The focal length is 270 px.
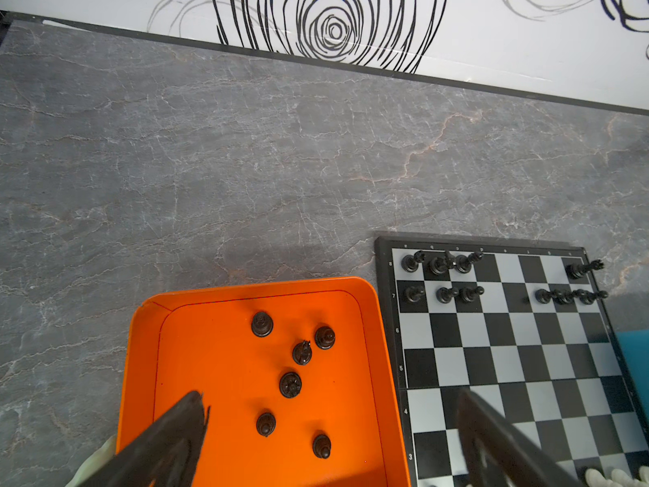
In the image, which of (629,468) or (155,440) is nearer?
(155,440)

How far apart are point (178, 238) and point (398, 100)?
13.35 inches

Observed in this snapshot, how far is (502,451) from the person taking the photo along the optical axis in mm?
67

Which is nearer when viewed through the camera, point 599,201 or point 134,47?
point 134,47

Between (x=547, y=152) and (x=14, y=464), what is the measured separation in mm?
668

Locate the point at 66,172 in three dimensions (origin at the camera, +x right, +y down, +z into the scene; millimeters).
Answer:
(-256, -65, 280)

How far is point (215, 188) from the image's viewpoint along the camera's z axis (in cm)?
30.1

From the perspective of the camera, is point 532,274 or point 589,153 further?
point 589,153

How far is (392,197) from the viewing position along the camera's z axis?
0.34 meters

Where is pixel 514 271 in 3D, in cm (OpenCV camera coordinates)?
(22.0, 3.1, 30.8)

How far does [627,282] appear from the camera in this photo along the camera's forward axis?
354mm

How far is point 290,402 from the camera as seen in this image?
236 mm

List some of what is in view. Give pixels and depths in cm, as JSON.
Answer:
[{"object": "orange tray", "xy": [206, 337], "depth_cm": 24.4}]

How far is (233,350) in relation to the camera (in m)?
0.24

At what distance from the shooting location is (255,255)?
28.1 centimetres

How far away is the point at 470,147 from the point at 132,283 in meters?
0.44

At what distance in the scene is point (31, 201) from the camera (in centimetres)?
26.5

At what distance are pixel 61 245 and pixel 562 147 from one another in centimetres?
66.0
